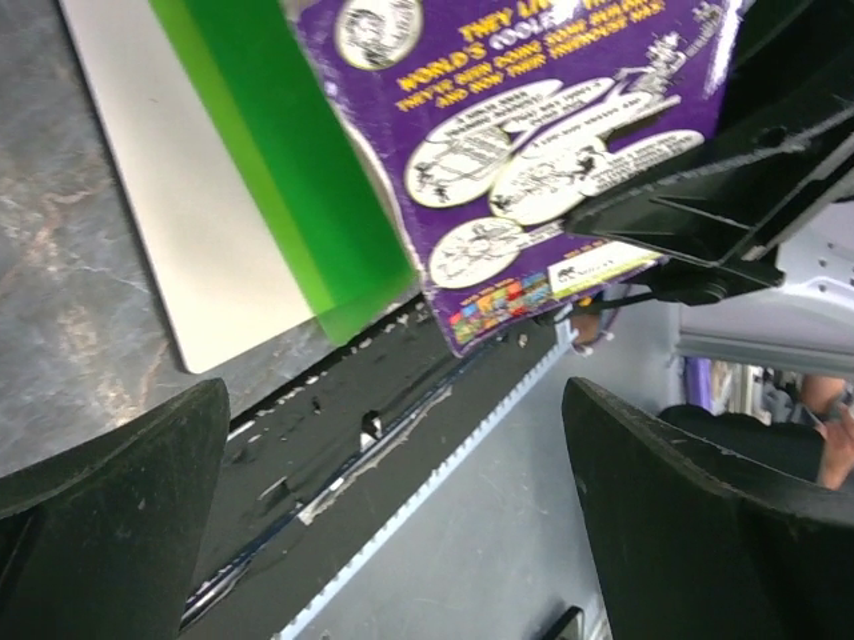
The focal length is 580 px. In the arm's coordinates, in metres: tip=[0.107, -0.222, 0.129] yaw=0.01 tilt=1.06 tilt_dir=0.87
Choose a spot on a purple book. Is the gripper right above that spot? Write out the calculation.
Purple book: at (513, 103)
Where the gripper would land: (161, 339)
Error right in the picture ≈ 0.059 m
Error up in the picture ≈ 0.081 m
Picture right, in the arm's axes = (cos(yaw), sin(yaw)) = (cos(0.01), sin(0.01)) = (1.000, 0.010)
Picture up, in the arm's axes = (-sin(yaw), cos(yaw)) = (-0.010, 1.000)
Move = error right * picture right + error up * picture up = 0.059 * (1.000, 0.010) + 0.081 * (-0.010, 1.000) = (0.058, 0.082) m
New position = tip + move = (0.107, -0.222) + (0.058, 0.082) = (0.165, -0.140) m
Distance to move = sqrt(0.058^2 + 0.082^2) = 0.100 m
Lined up (within 0.02 m)? 0.100 >= 0.02, so no
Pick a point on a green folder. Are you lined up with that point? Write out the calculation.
Green folder: at (230, 36)
Where the gripper would land: (161, 339)
Error right in the picture ≈ 0.032 m
Error up in the picture ≈ 0.120 m
Picture right, in the arm's axes = (cos(yaw), sin(yaw)) = (cos(0.01), sin(0.01)) = (1.000, 0.010)
Picture up, in the arm's axes = (-sin(yaw), cos(yaw)) = (-0.010, 1.000)
Move = error right * picture right + error up * picture up = 0.032 * (1.000, 0.010) + 0.120 * (-0.010, 1.000) = (0.031, 0.120) m
New position = tip + move = (0.107, -0.222) + (0.031, 0.120) = (0.138, -0.102) m
Distance to move = sqrt(0.031^2 + 0.120^2) = 0.124 m
Lined up (within 0.02 m)? 0.124 >= 0.02, so no
